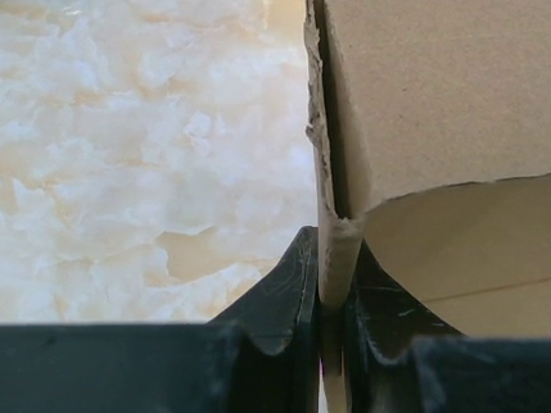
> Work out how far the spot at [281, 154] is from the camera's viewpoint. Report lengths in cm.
approx. 28.9cm
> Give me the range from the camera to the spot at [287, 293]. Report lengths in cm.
approx. 9.5cm
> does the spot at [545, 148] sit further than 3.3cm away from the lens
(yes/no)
yes
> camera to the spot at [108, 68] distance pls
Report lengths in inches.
approx. 12.6in
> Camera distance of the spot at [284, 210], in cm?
approx. 27.4cm
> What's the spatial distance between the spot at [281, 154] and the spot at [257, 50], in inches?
approx. 3.1in
